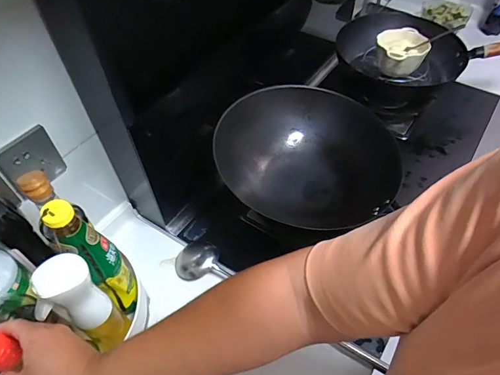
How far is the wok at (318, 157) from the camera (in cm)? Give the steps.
Opposite edges: (213, 159), (401, 159)
Physical size ≈ 40.2 cm
Size in the image = 401 - 213 = 188 px
Focal length ≈ 370 px
Depth = focal length * physical size / size in the image = 370 * 40.2 / 188 = 79.1 cm
